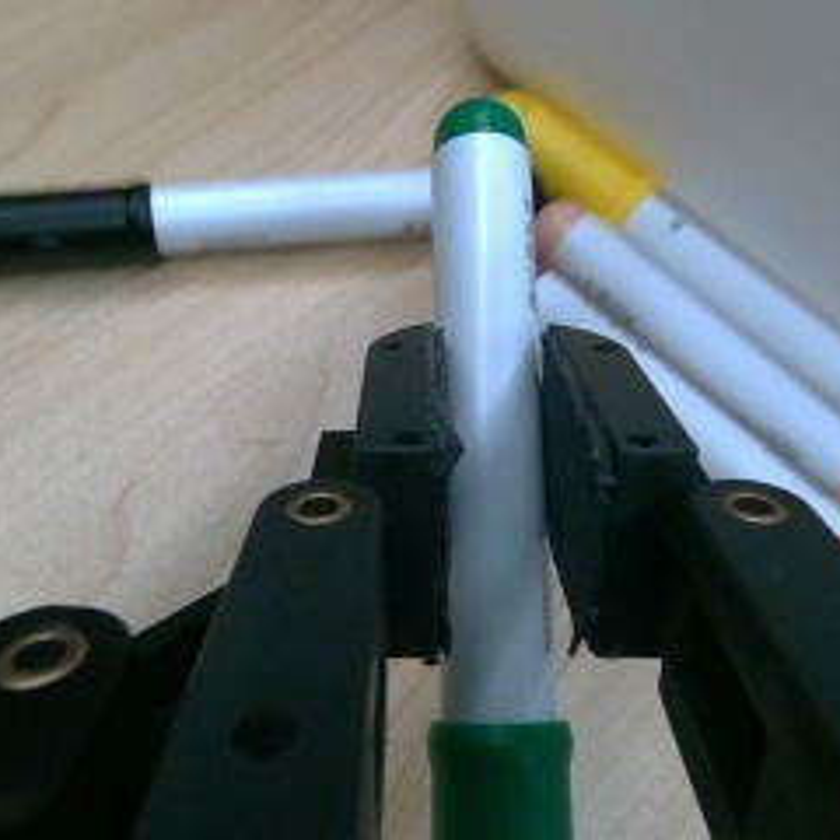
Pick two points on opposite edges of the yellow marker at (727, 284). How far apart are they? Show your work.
Actual span ≈ 1.3 cm
Endpoints: (712, 305), (746, 260)
Apparent span = √((746 - 712)² + (305 - 260)²) = 56 px
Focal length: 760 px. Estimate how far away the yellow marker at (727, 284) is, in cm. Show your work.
Depth = focal length · actual span / apparent span = 760 · 1.3 / 56 = 17.6 cm
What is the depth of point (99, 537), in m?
0.145
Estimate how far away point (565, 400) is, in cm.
9.7
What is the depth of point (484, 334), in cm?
11.0
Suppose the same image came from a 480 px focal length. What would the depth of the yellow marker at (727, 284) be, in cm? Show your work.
Depth = focal length · actual span / apparent span = 480 · 1.3 / 56 = 11.1 cm
